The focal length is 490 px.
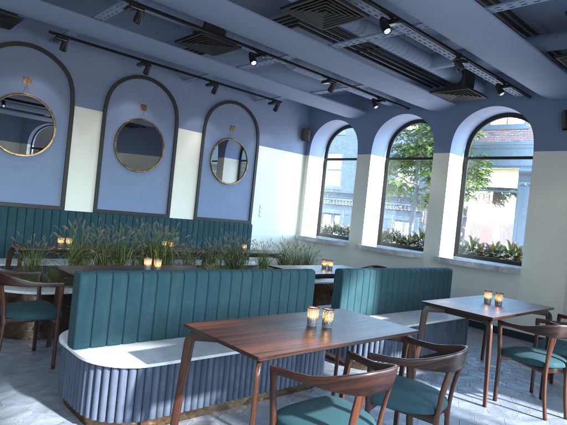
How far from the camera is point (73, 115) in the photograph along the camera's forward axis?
23.4 feet

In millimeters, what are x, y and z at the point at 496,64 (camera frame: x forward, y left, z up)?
(5645, -2454, 1703)

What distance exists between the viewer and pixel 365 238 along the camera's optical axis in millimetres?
9205

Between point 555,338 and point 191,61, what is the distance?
5451 millimetres

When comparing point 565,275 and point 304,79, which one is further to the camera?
point 304,79

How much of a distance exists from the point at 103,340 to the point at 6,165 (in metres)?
4.44

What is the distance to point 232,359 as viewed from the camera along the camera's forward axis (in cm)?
351

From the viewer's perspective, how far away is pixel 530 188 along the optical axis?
701 cm

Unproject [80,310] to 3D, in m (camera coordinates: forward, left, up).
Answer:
(3.16, 1.30, -0.63)

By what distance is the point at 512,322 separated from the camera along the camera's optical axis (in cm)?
706

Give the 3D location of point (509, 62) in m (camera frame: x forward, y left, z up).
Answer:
(5.47, -2.52, 1.68)

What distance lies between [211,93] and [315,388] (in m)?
6.00

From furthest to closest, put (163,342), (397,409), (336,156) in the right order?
(336,156) > (163,342) > (397,409)

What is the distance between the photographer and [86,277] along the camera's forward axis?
3.17 metres

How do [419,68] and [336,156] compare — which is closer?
[419,68]

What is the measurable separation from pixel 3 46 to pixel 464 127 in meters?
6.86

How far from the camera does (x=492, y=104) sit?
750 cm

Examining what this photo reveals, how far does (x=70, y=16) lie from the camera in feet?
18.4

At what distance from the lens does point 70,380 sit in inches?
126

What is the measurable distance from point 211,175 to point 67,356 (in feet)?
19.0

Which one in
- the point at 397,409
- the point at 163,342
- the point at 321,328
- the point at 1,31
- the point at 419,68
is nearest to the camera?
the point at 397,409

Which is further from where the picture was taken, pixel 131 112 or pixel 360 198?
pixel 360 198

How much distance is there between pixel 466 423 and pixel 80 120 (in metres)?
6.33
